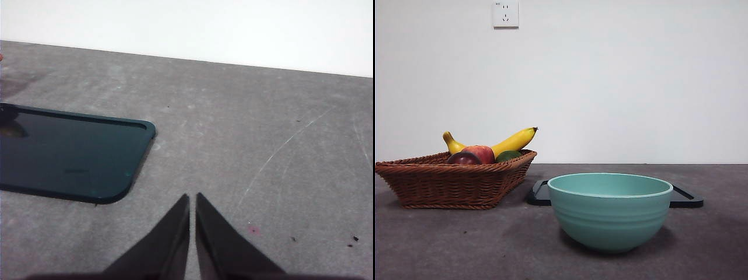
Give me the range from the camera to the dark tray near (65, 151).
33.0 centimeters
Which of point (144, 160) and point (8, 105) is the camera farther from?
point (8, 105)
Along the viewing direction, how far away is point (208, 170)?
32.2 centimeters
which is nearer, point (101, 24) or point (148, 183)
point (148, 183)
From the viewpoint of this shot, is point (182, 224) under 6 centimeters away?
no
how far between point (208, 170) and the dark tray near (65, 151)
18.1 centimeters
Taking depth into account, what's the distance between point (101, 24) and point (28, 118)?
38.7 centimeters
